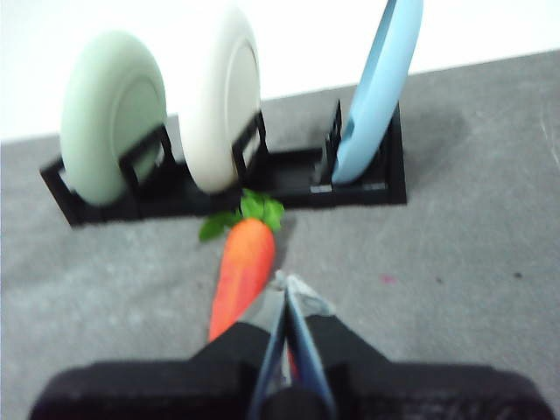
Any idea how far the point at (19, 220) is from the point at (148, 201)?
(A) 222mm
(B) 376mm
A

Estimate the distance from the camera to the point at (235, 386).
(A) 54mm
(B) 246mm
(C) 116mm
A

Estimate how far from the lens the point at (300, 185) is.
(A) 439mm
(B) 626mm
A

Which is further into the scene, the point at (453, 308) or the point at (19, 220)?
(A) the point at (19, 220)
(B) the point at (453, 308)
A

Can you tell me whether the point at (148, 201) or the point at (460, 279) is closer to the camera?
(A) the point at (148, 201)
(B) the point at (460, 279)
B

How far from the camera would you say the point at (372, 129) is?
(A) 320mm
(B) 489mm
A

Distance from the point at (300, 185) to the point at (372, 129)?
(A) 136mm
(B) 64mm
A

